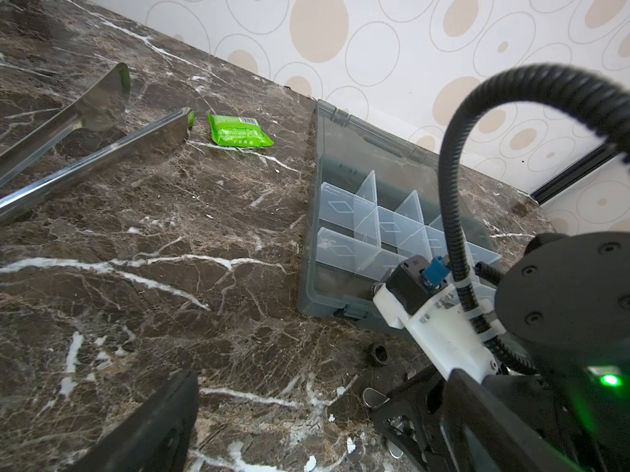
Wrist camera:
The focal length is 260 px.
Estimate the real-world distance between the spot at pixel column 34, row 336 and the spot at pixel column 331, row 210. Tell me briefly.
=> That's roughly 11.0 inches.
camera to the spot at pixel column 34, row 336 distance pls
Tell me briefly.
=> Estimated at 7.4 inches.
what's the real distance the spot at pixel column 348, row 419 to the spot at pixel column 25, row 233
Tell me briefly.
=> Roughly 12.1 inches.
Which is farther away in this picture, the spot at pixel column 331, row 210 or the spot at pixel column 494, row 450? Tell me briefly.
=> The spot at pixel column 331, row 210 is more distant.
